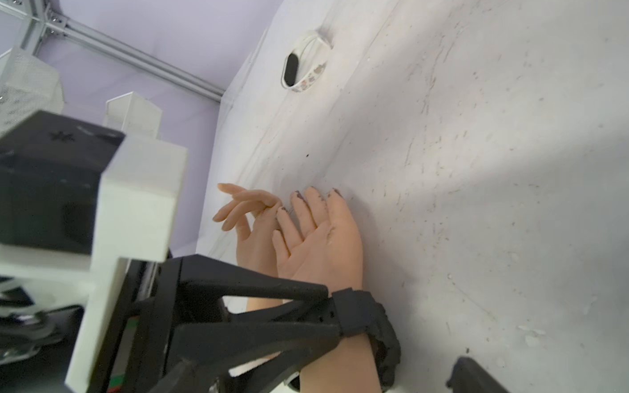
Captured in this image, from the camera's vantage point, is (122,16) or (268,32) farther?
(122,16)

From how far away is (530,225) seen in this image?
144 millimetres

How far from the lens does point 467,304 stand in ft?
0.52

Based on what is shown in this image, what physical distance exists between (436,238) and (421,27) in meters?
0.16

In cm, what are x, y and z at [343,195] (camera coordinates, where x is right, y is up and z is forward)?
(2.7, 0.1, 27.5)

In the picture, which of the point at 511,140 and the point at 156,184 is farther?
the point at 511,140

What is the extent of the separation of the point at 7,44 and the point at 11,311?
75.2 cm

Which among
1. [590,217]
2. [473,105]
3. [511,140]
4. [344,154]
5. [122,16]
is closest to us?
[590,217]

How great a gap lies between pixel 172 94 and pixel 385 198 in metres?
0.75

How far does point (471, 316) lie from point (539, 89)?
117 mm

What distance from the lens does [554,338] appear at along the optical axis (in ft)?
0.41

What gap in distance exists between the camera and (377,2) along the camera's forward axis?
0.30m

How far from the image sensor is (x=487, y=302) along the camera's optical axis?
151mm

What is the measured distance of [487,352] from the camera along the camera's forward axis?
0.15 m

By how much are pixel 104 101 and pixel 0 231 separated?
74.8 cm

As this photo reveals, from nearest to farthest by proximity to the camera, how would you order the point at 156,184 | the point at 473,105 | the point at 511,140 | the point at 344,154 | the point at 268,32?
the point at 156,184 < the point at 511,140 < the point at 473,105 < the point at 344,154 < the point at 268,32

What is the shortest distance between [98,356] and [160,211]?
7.5 centimetres

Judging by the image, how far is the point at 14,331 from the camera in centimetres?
13.7

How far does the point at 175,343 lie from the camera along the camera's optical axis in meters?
0.13

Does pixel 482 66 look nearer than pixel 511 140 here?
No

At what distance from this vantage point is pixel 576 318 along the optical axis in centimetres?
12.1

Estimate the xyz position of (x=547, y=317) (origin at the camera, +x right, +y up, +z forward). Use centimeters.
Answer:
(10.4, -5.0, 12.9)

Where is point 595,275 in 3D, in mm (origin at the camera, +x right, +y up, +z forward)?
(116, -31, 119)
